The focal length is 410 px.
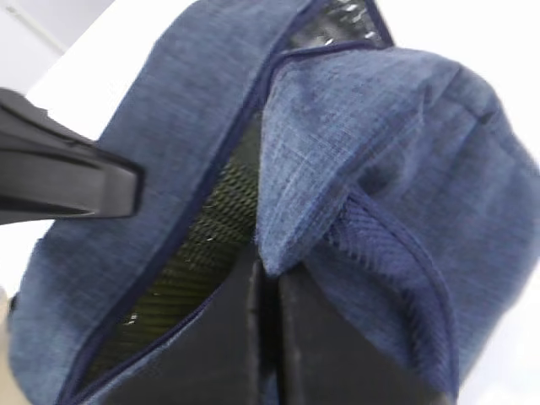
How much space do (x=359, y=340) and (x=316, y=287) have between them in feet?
0.069

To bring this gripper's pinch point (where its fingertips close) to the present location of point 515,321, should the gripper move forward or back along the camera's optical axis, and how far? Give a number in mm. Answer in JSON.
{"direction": "forward", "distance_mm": 136}

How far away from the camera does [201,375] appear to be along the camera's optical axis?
63mm

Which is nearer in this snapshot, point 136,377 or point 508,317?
point 136,377

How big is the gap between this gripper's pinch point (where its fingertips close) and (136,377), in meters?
0.062

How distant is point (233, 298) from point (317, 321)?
0.019 metres

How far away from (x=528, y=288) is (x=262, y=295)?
0.234 m

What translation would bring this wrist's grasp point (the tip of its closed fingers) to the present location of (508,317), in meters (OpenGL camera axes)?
(0.148, -0.056, -0.139)

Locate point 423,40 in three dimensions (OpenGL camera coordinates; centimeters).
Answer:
(13.9, 13.5, -38.2)

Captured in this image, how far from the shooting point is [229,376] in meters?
0.062

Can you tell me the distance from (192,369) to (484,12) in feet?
1.319

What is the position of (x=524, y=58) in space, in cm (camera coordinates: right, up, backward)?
(19.9, 10.1, -32.9)

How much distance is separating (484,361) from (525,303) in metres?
0.044

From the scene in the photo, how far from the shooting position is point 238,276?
0.319ft

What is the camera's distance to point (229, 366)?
6.5cm

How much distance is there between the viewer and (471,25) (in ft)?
1.197

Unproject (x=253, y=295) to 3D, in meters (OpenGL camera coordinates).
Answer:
(-0.004, -0.023, -0.089)

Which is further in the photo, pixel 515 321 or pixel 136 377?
pixel 515 321

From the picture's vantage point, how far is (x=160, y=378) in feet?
0.201

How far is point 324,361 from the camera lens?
0.217ft

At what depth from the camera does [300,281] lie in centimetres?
9.5

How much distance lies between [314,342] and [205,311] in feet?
0.077

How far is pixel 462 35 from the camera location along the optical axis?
36.5cm
